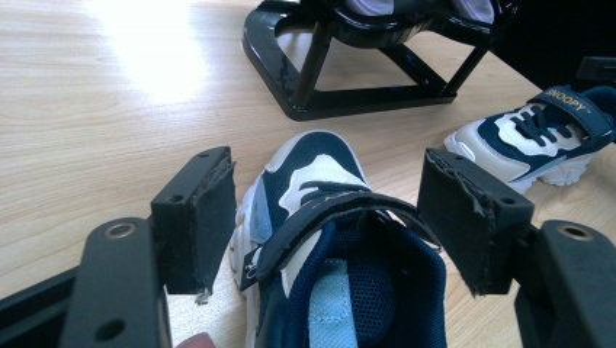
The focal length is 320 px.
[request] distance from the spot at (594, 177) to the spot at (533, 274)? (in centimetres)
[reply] 50.2cm
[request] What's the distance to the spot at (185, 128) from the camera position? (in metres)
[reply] 0.256m
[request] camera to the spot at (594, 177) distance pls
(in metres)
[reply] 0.430m
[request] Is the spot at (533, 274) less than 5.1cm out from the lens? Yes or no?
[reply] no
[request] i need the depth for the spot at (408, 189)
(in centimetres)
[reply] 29.3cm
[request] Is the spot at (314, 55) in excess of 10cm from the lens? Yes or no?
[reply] yes
